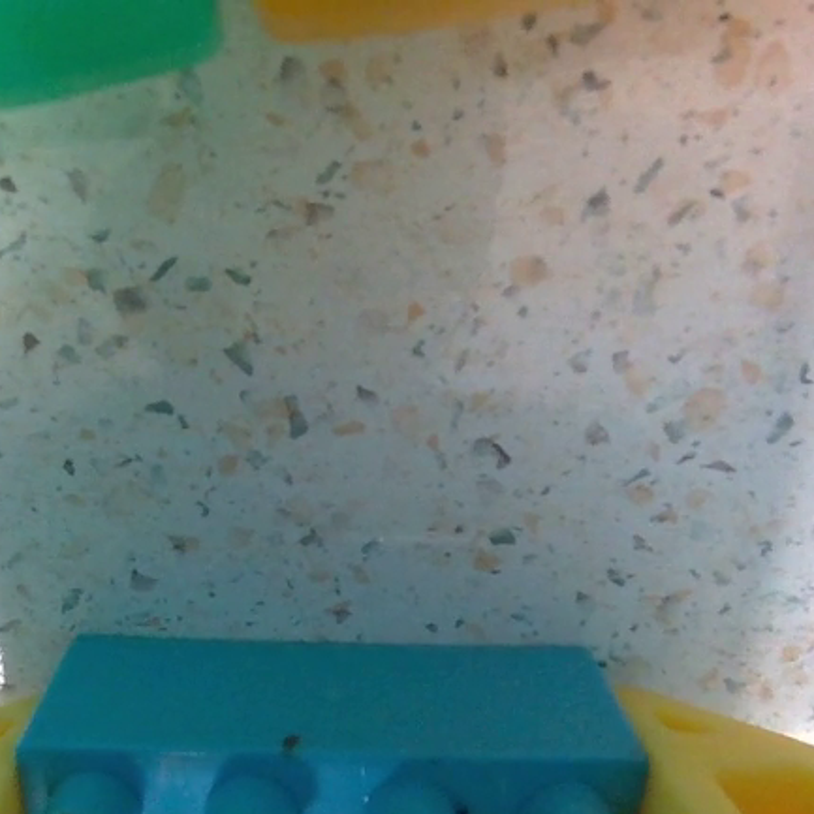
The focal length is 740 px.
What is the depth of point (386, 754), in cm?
7.4
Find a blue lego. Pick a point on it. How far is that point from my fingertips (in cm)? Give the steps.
Where the fingertips would meet: pixel (331, 732), depth: about 9.3 cm
Blue lego: pixel (194, 771), depth: about 7.5 cm
Forward = object depth - fingertip depth = 7.5 - 9.3 = -1.8 cm
Right of the fingertips: about -1.4 cm
Down from the fingertips: about -0.3 cm
Straight-line distance = sqrt(forward^2 + right^2 + down^2) = sqrt((-1.8)^2 + (-1.4)^2 + (-0.3)^2) = 2.3 cm
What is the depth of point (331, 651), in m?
0.09
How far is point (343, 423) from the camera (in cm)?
8.0
